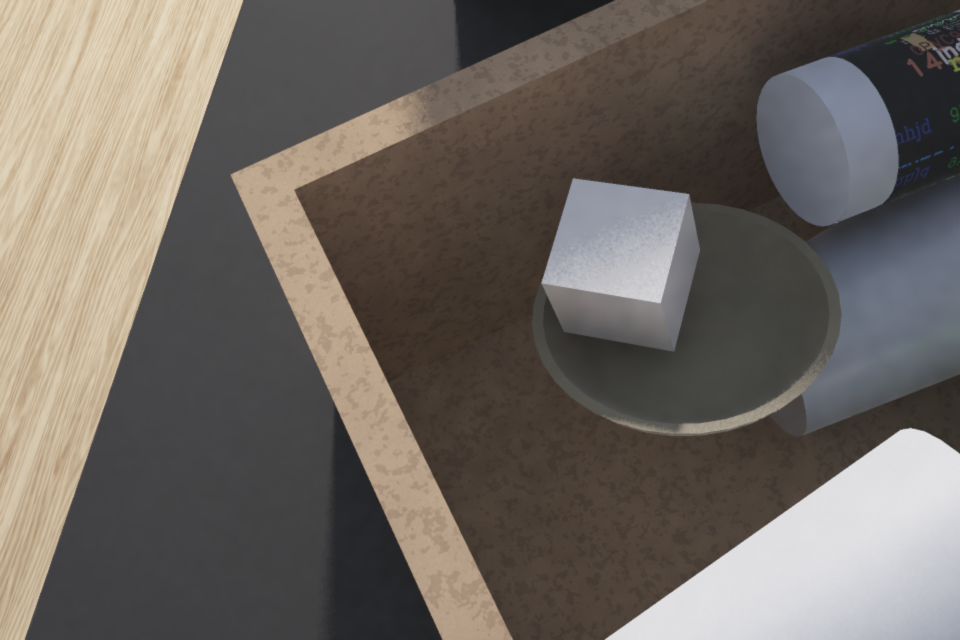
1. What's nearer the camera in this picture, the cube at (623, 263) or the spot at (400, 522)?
The spot at (400, 522)
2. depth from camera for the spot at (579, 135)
13.9 inches
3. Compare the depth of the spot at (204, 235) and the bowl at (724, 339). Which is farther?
The spot at (204, 235)
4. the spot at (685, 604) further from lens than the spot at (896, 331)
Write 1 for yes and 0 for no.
0
